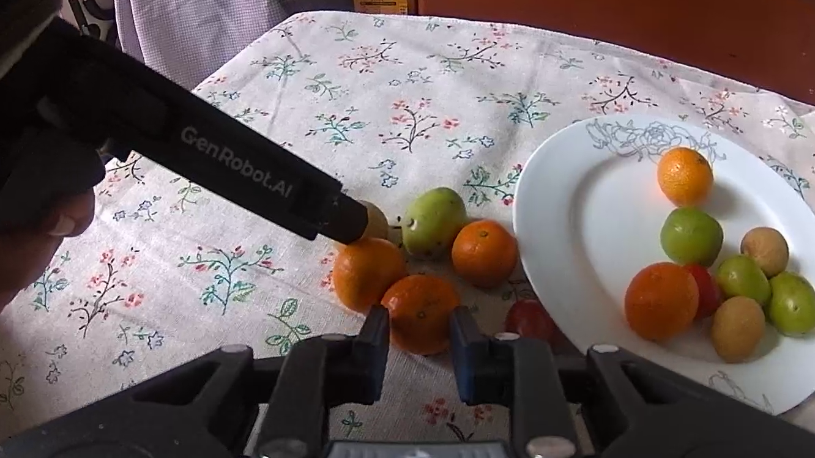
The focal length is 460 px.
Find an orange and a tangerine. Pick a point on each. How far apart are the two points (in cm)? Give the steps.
Orange: pixel (420, 302), depth ~ 14.0 cm
Tangerine: pixel (369, 266), depth ~ 17.7 cm
Difference in the image plane ~ 2.1 cm
Depth difference = 17.7 - 14.0 = 3.7 cm
Straight-line distance = sqrt(difference in the image plane**2 + depth difference**2) = sqrt(2.1**2 + 3.7**2) = 4.3 cm
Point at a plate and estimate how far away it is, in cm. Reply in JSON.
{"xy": [590, 205], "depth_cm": 22.7}
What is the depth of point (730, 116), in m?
0.292
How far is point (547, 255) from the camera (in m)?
0.195
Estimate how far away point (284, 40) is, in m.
0.387
